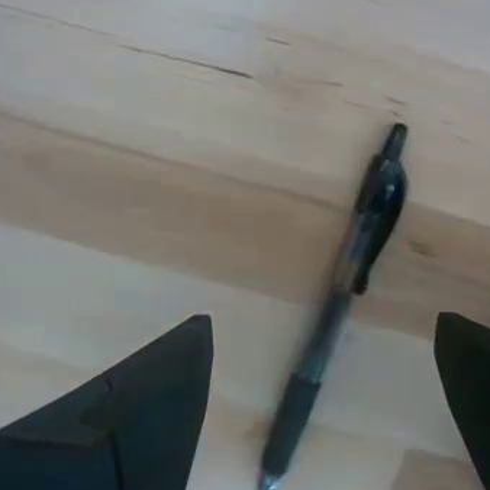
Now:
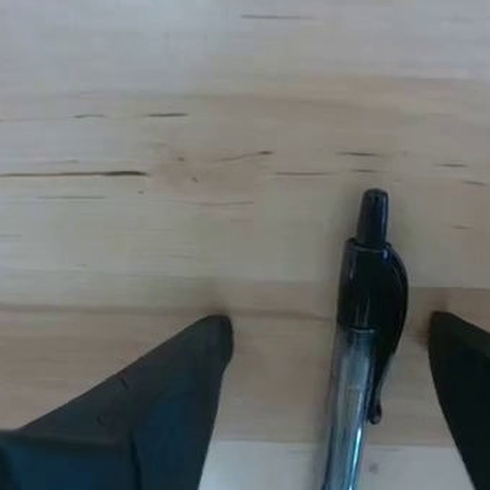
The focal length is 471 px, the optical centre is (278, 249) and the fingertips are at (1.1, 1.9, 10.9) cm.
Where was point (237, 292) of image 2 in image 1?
[285, 175]
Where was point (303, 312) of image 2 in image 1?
[326, 200]
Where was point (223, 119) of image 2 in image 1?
[313, 54]
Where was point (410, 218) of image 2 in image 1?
[416, 152]
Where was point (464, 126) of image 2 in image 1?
[463, 99]
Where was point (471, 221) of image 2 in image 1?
[455, 164]
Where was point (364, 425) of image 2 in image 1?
[352, 295]
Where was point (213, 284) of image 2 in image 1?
[272, 166]
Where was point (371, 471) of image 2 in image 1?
[349, 339]
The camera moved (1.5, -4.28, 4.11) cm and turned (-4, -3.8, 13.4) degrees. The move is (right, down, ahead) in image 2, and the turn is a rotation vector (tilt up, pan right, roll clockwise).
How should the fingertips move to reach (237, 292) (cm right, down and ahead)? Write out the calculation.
Match in image 1: (285, 175)
Lens distortion: small
Corrected for the turn = (285, 175) rotated by (4, 3.8, -13.4) degrees = (295, 138)
Disparity in y = 138 − 292 = -154 px
Pixels from centre = 138 − 249 = -111 px
Depth = (focal length × move down − pixels from centre × move ahead) / disparity = (471 × (-4.28) − (-111) × 4.11) / (-154) = (-2015.88 − (-456.21)) / (-154) = -1559.67 / (-154) = 10.1 cm
Right of the camera = (x − centre x) × depth / focal length = (237 − 278) × 10.1 / 471 = -0.9 cm
Down from the camera = (y − centre y) × depth / focal length = (292 − 249) × 10.1 / 471 = 0.9 cm
From the fingertips = (right, down, depth) − fingertips = (-0.9, 0.9, 10.1) − (1.1, 1.9, 10.9) = (-2.0, -1.0, -0.8) cm
Between the fingers? maybe
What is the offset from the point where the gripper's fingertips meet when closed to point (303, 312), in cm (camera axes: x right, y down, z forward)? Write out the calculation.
Match in image 1: (326, 200)
Lens distortion: small
Corrected for the turn = (326, 200) rotated by (4, 3.8, -13.4) degrees = (341, 153)
Disparity in y = 153 − 312 = -159 px
Pixels from centre = 153 − 249 = -96 px
Depth = (focal length × move down − pixels from centre × move ahead) / disparity = (471 × (-4.28) − (-96) × 4.11) / (-159) = (-2015.88 − (-394.56)) / (-159) = -1621.32 / (-159) = 10.2 cm
Right of the camera = (x − centre x) × depth / focal length = (303 − 278) × 10.2 / 471 = 0.5 cm
Down from the camera = (y − centre y) × depth / focal length = (312 − 249) × 10.2 / 471 = 1.4 cm
From the fingertips = (right, down, depth) − fingertips = (0.5, 1.4, 10.2) − (1.1, 1.9, 10.9) = (-0.6, -0.5, -0.7) cm
Between the fingers? yes
